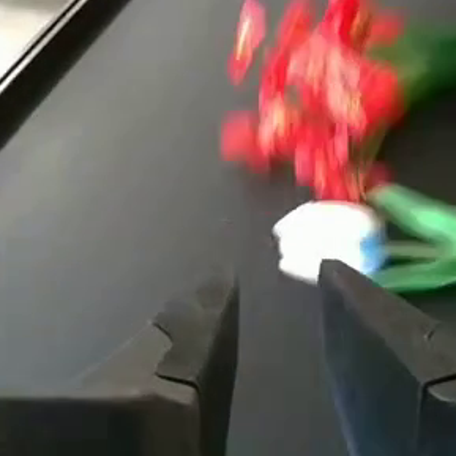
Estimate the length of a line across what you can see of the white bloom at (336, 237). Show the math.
Actual span ~ 5.5 cm
Edges: (277, 250), (384, 228)
Span in pixels = sqrt((384 - 277)**2 + (250 - 228)**2) = 109 px
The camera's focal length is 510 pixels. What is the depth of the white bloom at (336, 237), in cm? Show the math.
Depth = focal length * actual span / span in pixels = 510 * 5.5 / 109 = 25.7 cm
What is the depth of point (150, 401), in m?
0.036
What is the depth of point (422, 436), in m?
0.063
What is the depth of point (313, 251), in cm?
24.2
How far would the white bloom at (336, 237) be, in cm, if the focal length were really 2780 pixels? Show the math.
Depth = focal length * actual span / span in pixels = 2780 * 5.5 / 109 = 140.3 cm
